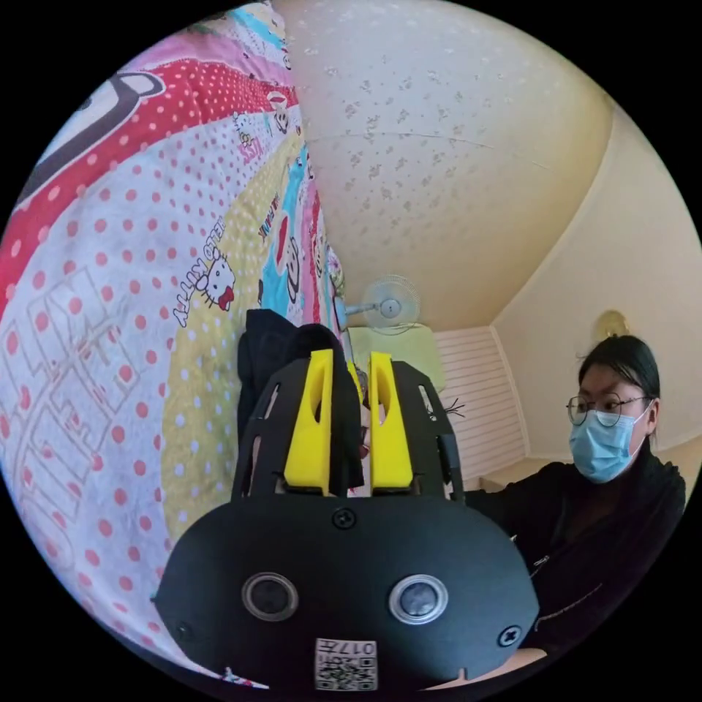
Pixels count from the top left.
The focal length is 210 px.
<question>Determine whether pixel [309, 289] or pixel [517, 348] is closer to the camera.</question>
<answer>Pixel [309, 289]</answer>
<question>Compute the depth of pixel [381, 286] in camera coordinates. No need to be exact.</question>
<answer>149 cm</answer>
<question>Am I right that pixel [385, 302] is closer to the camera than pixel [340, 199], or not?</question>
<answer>No</answer>
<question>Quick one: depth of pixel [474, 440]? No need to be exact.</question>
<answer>262 cm</answer>
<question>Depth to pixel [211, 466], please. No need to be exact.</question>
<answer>12 cm</answer>
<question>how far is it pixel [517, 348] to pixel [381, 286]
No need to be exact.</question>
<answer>265 cm</answer>
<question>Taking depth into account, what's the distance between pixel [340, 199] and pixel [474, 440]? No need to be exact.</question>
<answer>329 cm</answer>
